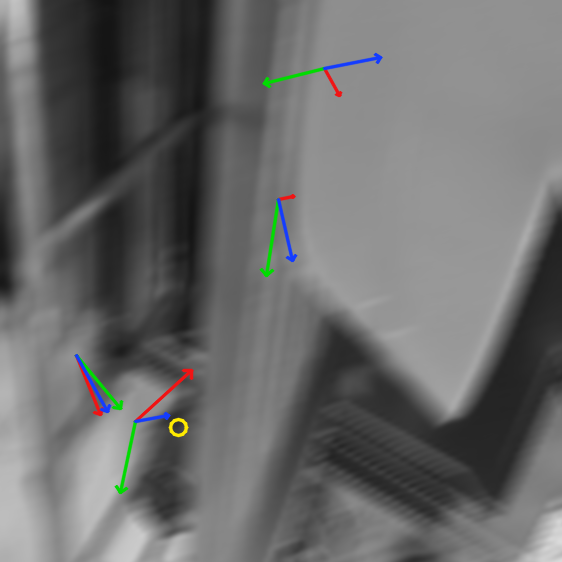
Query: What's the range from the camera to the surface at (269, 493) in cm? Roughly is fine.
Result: 22 cm.
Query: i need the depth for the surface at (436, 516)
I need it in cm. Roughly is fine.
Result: 25 cm.
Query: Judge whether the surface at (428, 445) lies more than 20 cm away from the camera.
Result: Yep.
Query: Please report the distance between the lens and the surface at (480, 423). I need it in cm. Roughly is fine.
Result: 26 cm.
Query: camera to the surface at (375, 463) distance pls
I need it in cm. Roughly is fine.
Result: 26 cm.
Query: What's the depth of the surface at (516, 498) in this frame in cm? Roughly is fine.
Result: 24 cm.
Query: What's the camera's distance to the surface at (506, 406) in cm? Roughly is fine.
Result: 25 cm.
